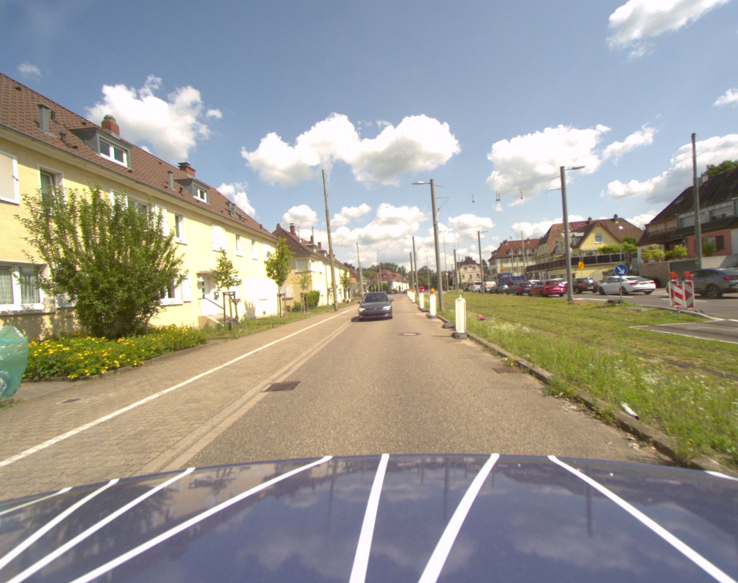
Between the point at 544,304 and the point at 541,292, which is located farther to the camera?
the point at 541,292

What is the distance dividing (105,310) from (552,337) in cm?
1246

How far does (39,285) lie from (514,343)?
468 inches

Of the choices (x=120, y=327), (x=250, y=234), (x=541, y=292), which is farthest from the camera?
(x=541, y=292)

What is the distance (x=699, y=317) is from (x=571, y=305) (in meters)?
7.82

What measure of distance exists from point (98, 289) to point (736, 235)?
43.5m

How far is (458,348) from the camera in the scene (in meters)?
8.63

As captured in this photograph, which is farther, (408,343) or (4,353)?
(408,343)

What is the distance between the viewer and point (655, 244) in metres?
30.2

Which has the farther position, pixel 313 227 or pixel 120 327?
pixel 313 227

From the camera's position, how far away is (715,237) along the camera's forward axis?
2890cm

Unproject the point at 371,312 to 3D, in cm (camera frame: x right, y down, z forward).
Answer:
(16, 106, 1636)

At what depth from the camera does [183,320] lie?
51.6ft

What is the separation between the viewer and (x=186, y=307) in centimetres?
1602

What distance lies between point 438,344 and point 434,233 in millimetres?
12700

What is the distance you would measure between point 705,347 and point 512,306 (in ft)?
50.9

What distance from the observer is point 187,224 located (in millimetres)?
16497

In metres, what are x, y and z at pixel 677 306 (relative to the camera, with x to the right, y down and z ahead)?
(11.08, 0.52, 11.04)

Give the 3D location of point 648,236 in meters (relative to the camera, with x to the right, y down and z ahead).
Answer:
(34.20, -6.76, 37.74)

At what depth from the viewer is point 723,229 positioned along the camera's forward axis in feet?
90.7

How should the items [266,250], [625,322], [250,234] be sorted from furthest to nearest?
[266,250] > [250,234] > [625,322]

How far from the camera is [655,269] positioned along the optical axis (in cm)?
2959

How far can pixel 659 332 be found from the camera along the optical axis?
9169 mm
